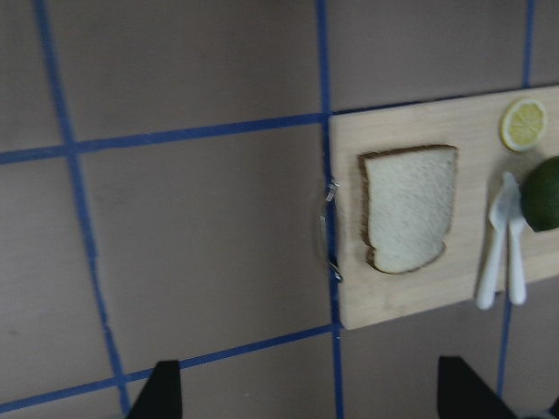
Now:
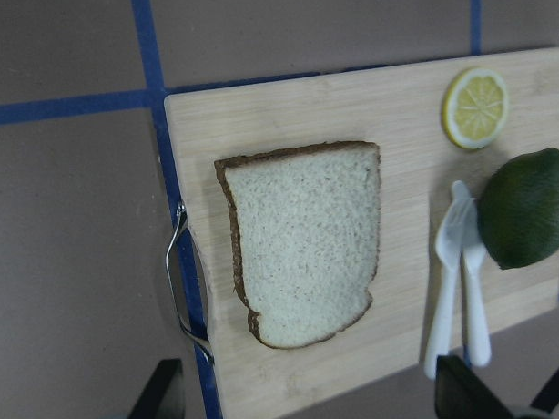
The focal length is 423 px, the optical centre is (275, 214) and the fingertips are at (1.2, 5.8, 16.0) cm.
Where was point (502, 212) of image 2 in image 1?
[537, 193]
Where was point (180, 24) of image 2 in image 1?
[342, 73]
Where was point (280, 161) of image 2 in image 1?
[397, 156]
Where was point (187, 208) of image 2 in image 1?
[338, 182]
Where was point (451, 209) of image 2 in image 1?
[502, 191]
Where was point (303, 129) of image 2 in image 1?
[410, 137]
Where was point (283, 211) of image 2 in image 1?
[395, 186]
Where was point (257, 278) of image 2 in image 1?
[376, 227]
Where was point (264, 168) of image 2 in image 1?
[387, 160]
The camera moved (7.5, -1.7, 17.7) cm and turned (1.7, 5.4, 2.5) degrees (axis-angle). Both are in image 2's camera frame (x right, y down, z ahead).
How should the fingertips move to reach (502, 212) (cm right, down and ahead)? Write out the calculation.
Same point in image 1: (537, 193)
Lens distortion: small
Corrected for the turn = (537, 193) rotated by (-1.7, -5.4, -2.5) degrees = (484, 196)
Disparity in x = 484 - 502 = -18 px
Pixels from centre = 484 - 275 = 209 px
Depth = (focal length * move right - pixels from centre * move ahead) / disparity = (423 * 7.5 - 209 * 17.7) / (-18) = (3172.5 - 3699.3) / (-18) = -526.8 / (-18) = 29.3 cm
Right of the camera = (x - centre x) * depth / focal length = (502 - 275) * 29.3 / 423 = 15.7 cm
Down from the camera = (y - centre y) * depth / focal length = (212 - 214) * 29.3 / 423 = -0.1 cm
Offset = (right, down, depth) - fingertips = (15.7, -0.1, 29.3) - (1.2, 5.8, 16.0) = (14.5, -5.9, 13.3) cm
Would the fingertips close on that exact spot? no
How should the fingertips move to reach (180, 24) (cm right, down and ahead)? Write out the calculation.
Same point in image 1: (342, 73)
Lens distortion: small
Corrected for the turn = (342, 73) rotated by (-1.7, -5.4, -2.5) degrees = (295, 86)
Disparity in x = 295 - 180 = 115 px
Pixels from centre = 295 - 275 = 20 px
Depth = (focal length * move right - pixels from centre * move ahead) / disparity = (423 * 7.5 - 20 * 17.7) / 115 = (3172.5 - 354) / 115 = 2818.5 / 115 = 24.5 cm
Right of the camera = (x - centre x) * depth / focal length = (180 - 275) * 24.5 / 423 = -5.5 cm
Down from the camera = (y - centre y) * depth / focal length = (24 - 214) * 24.5 / 423 = -11.0 cm
Offset = (right, down, depth) - fingertips = (-5.5, -11.0, 24.5) - (1.2, 5.8, 16.0) = (-6.7, -16.8, 8.5) cm
Would the fingertips close on that exact spot? no
